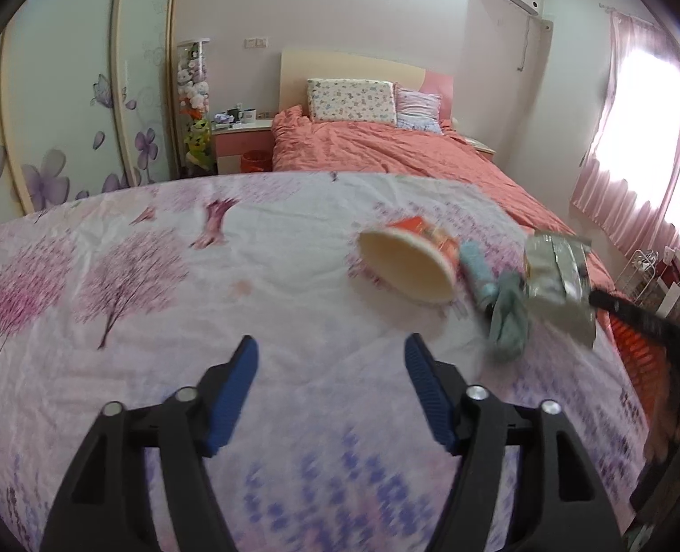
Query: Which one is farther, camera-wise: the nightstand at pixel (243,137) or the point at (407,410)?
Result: The nightstand at pixel (243,137)
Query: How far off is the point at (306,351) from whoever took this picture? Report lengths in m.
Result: ~0.174 m
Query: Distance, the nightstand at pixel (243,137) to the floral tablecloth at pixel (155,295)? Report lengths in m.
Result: ~1.780 m
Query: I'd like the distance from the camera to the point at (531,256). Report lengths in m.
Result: ~0.204 m
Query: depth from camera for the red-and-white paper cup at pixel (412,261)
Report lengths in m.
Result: ~0.203 m
